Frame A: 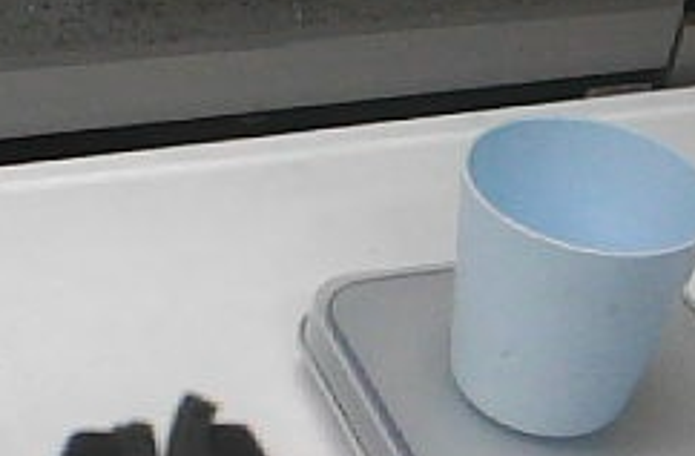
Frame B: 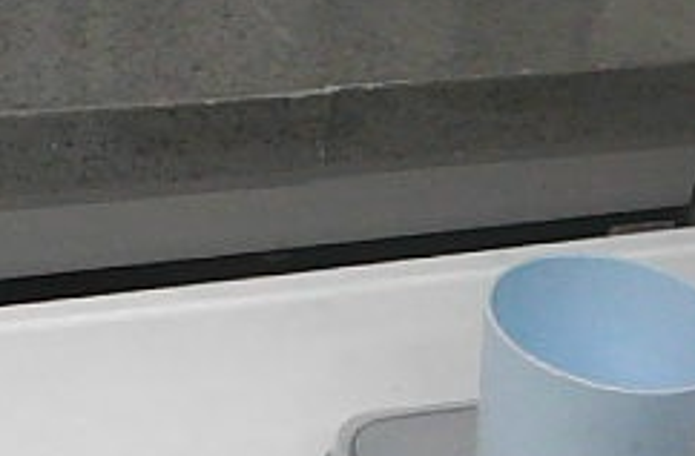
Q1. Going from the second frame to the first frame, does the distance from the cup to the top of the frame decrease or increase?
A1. decrease

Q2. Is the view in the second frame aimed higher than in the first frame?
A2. yes

